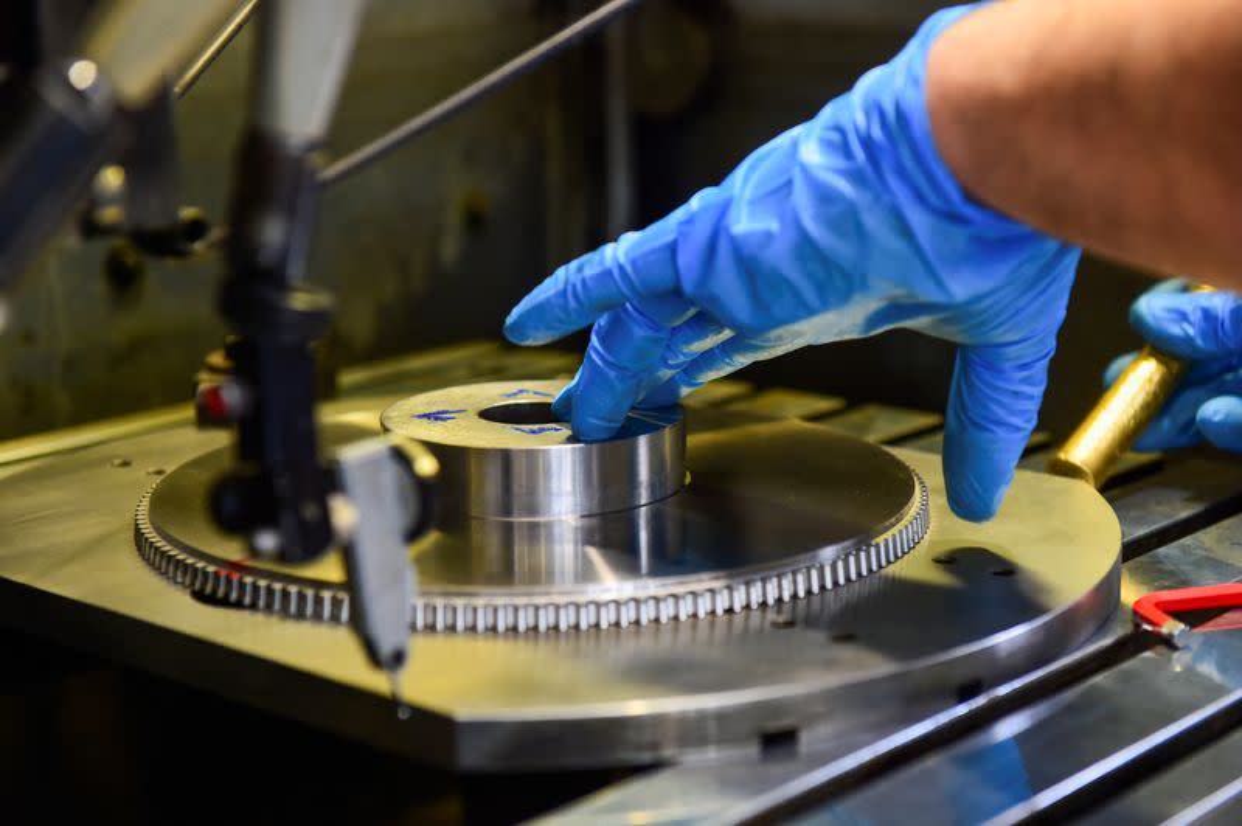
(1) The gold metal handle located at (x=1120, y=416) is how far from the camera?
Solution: around 47.4 inches
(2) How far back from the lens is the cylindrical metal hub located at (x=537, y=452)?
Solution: around 40.6 inches
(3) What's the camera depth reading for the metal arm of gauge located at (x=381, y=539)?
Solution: around 33.4 inches
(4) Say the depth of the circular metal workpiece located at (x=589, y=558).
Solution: around 39.2 inches
